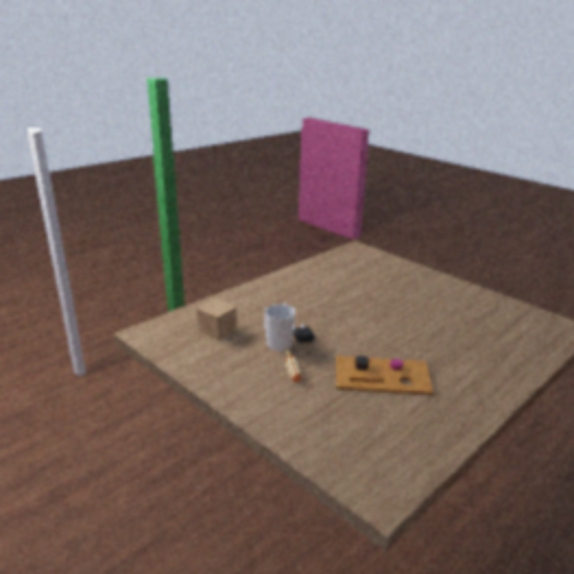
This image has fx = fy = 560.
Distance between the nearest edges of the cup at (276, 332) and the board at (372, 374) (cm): 9.5 centimetres
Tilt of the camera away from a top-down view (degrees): 64 deg
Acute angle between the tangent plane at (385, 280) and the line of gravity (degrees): 90 deg
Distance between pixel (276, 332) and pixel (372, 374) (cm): 19.7 centimetres
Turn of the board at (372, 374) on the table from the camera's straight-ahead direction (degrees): 86 deg
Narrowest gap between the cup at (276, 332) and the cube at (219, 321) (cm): 7.5 centimetres
